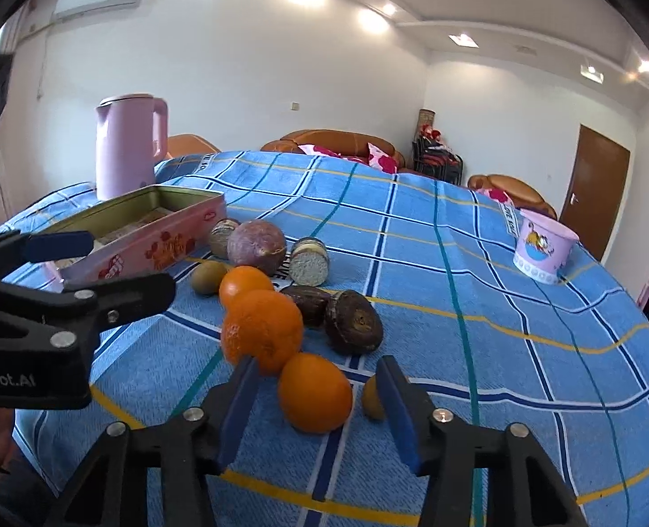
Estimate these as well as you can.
farther target (the point at (374, 97), the point at (233, 237)) = The point at (374, 97).
the point at (455, 80) farther than the point at (337, 176) by = 2.85 m.
the point at (530, 208) depth estimate = 2.73 m.
closer one (the point at (506, 141), the point at (335, 235)) = The point at (335, 235).
